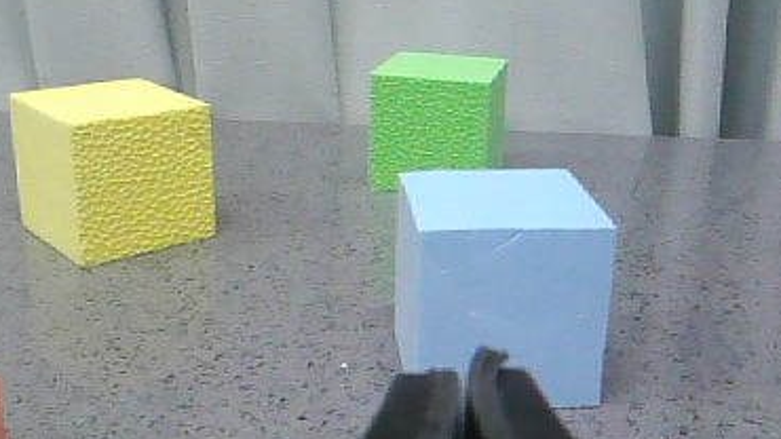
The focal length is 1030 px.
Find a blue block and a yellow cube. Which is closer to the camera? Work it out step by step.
Blue block: at (503, 250), depth ≈ 30.5 cm
Yellow cube: at (112, 155), depth ≈ 41.3 cm
Compare the depths: 30.5 < 41.3
Closer: blue block
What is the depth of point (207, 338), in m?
0.363
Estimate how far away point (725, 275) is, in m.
0.434
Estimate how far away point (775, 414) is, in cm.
32.7
